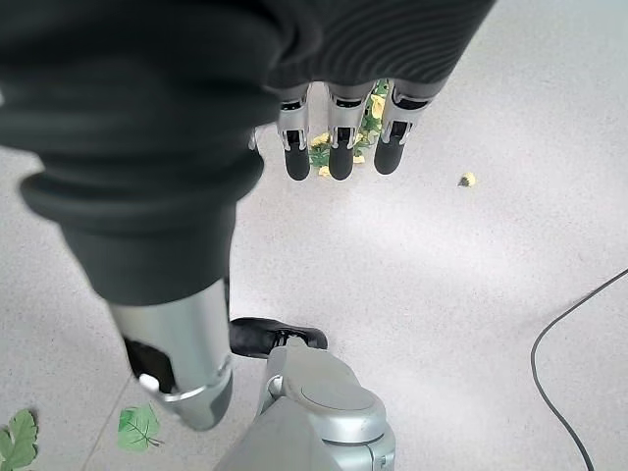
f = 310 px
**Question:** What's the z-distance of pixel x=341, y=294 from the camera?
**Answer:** approximately 58.9 cm

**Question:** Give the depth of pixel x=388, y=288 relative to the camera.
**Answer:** approximately 59.0 cm

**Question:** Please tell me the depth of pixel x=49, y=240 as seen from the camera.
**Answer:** approximately 60.1 cm

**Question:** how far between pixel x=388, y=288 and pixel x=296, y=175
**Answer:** approximately 44.7 cm

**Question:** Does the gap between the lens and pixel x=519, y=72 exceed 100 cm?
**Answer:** no

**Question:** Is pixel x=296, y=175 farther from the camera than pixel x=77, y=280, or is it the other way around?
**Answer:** pixel x=77, y=280

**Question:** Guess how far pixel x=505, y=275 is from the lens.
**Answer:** approximately 59.2 cm

